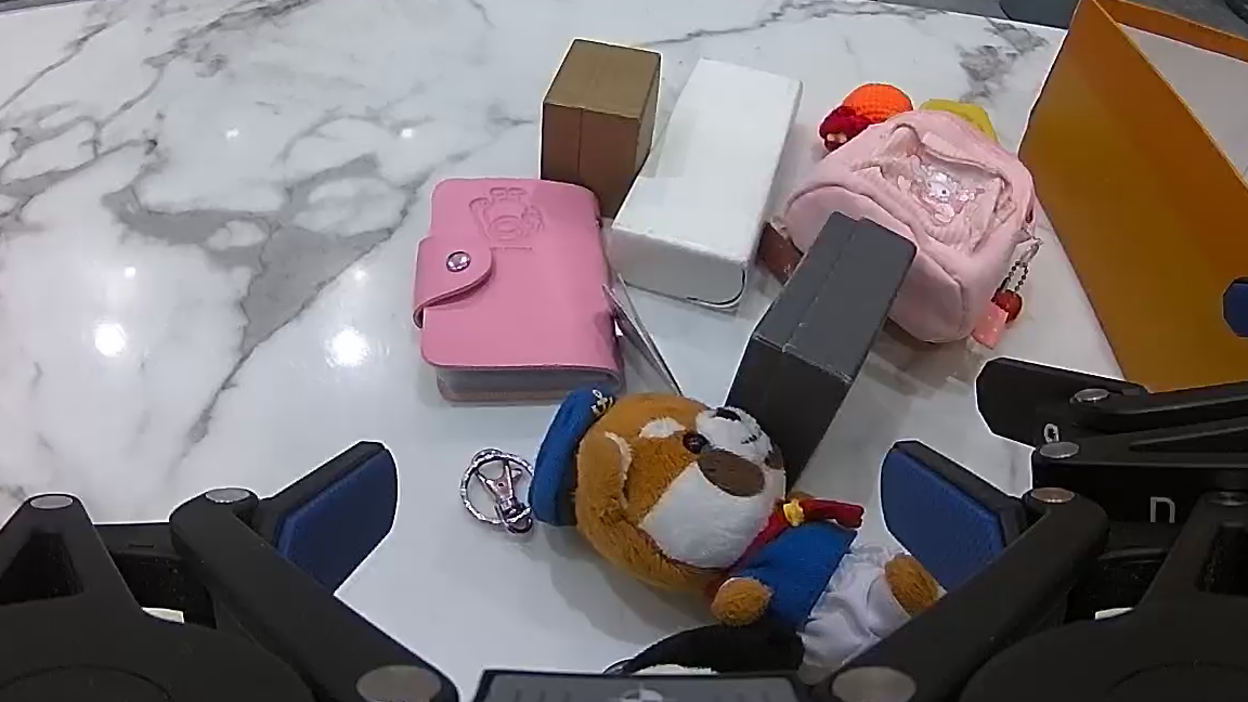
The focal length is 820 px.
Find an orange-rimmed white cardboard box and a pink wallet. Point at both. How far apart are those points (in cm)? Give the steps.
Orange-rimmed white cardboard box: pixel (1193, 157), depth ≈ 27.1 cm
Pink wallet: pixel (514, 313), depth ≈ 29.1 cm
Offset in the image plane ≈ 27.6 cm
Depth offset = 29.1 - 27.1 = 2.0 cm
Distance = √(offset in the image plane² + depth offset²) = √(27.6² + 2.0²) = 27.7 cm
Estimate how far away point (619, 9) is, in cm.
46.0
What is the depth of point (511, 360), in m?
0.276
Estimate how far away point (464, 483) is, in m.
0.258
